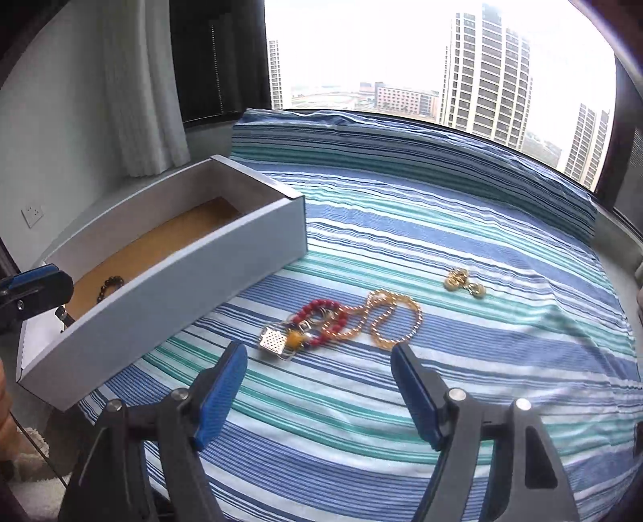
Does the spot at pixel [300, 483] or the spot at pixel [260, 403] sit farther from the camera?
The spot at pixel [260, 403] is further.

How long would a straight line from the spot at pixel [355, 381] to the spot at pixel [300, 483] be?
Roughly 4.9 in.

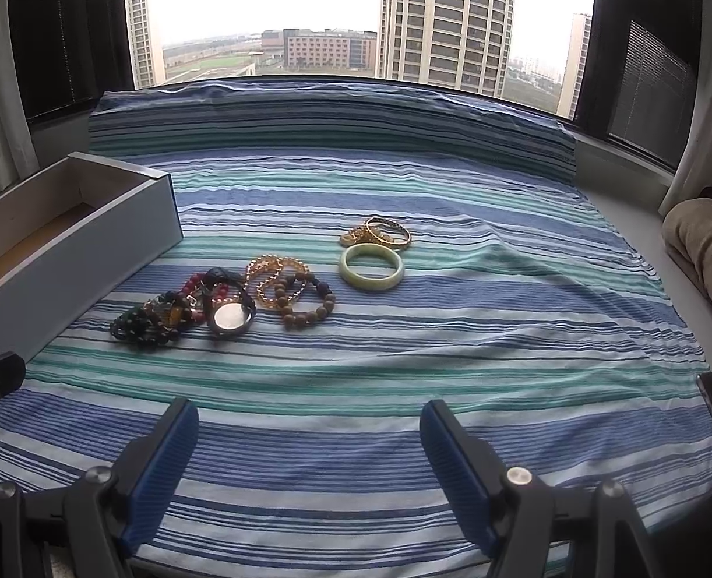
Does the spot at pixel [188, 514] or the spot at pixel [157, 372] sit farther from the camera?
The spot at pixel [157, 372] is further.

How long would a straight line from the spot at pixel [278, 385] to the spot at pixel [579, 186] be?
Roughly 35.3 in.

